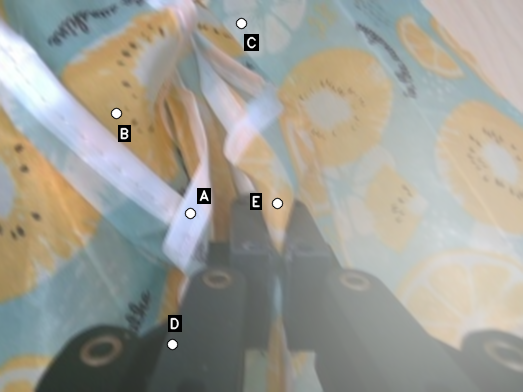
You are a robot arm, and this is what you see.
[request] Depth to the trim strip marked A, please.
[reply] Around 0.090 m.
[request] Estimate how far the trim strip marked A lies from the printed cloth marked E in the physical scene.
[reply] Around 0.022 m.
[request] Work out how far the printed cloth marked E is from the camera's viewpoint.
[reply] Around 0.091 m.
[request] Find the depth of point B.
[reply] Around 0.093 m.
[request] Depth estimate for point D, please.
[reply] Around 0.052 m.
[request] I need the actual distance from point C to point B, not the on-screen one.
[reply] Around 0.087 m.
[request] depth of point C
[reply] Around 0.155 m.
